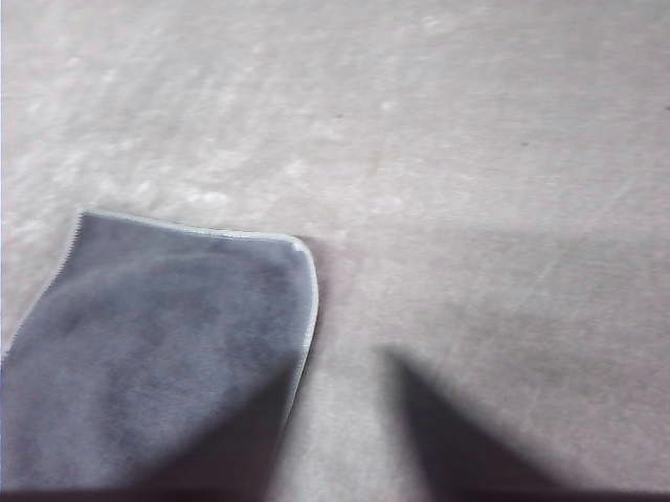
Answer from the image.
**Depth estimate for the spot at <453, 233>, please.**
~30.2 cm

**The spot at <342, 168> is how far from the camera?**
~35.6 cm

**How far does the spot at <424, 206> lie from the point of view of this shot?**
~31.8 cm

